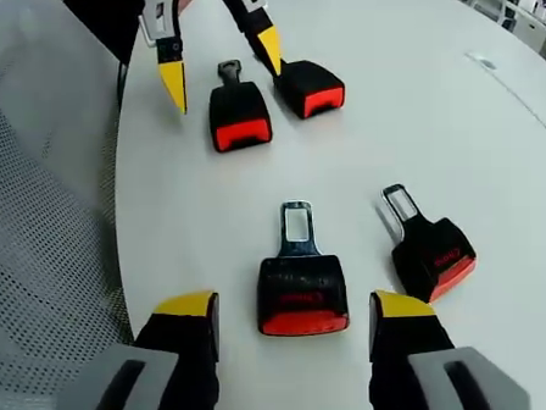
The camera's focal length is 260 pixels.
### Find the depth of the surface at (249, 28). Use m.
Approximately 0.170 m.

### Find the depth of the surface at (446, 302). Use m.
Approximately 0.142 m.

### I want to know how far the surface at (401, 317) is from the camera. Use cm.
Approximately 7.9 cm.

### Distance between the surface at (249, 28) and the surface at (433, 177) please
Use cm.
Approximately 20.2 cm.

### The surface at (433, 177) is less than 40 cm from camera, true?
Yes.

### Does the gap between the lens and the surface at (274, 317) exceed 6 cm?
Yes.

